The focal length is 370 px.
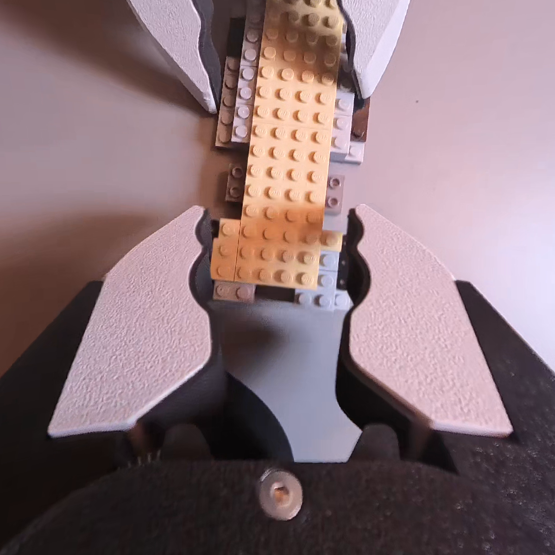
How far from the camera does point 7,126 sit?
0.161m

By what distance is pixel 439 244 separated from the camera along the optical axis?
165 mm

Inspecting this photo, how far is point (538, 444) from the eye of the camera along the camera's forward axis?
62mm

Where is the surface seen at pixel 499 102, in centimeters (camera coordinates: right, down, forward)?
(10.2, -8.1, 16.1)

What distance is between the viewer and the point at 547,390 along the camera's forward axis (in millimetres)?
70

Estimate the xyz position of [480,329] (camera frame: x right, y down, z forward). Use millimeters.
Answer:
(43, 10, 81)

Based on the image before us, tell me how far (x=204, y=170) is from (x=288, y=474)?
13.6 cm

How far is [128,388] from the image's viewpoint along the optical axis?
0.070 metres

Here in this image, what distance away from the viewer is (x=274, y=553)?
0.160 ft

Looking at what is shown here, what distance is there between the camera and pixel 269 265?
145 millimetres

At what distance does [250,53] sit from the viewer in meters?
0.143

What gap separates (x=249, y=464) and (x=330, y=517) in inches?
0.49

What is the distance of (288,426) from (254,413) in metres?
0.019

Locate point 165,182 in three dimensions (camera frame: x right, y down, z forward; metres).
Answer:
(-0.050, -0.044, 0.163)

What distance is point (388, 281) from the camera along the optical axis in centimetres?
9.2
